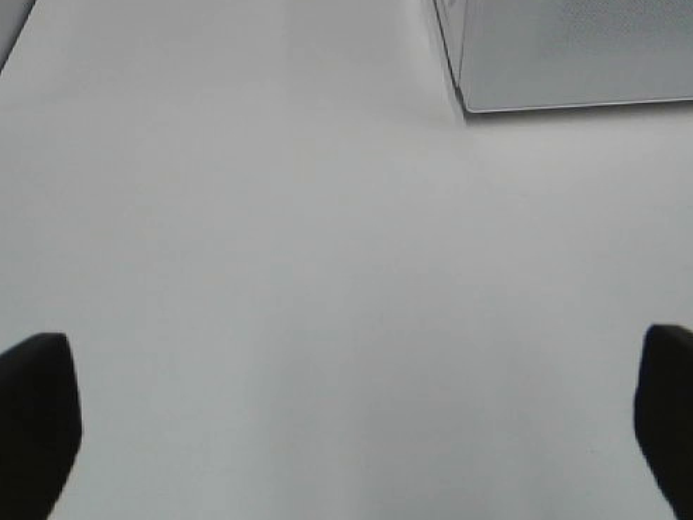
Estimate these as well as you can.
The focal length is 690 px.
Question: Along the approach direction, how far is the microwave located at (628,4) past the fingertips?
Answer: 35.9 centimeters

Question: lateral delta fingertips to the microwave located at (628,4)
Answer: Right 17.9 centimeters

